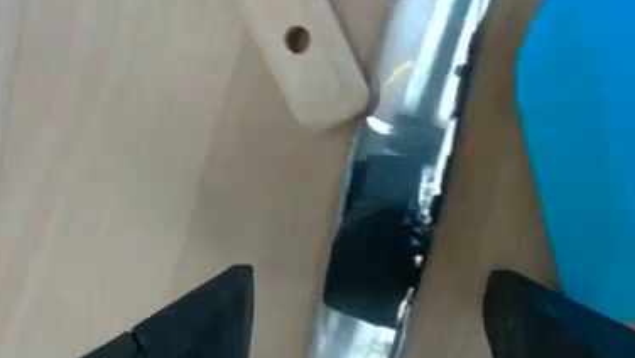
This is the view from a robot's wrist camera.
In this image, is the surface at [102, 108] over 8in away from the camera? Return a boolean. false
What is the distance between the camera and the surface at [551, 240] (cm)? 9.4cm
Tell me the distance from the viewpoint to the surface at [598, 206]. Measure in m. 0.091m
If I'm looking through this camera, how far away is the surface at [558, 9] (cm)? 8.6cm
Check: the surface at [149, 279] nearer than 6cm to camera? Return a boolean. false
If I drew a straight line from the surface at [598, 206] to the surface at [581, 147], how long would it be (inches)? 0.4in
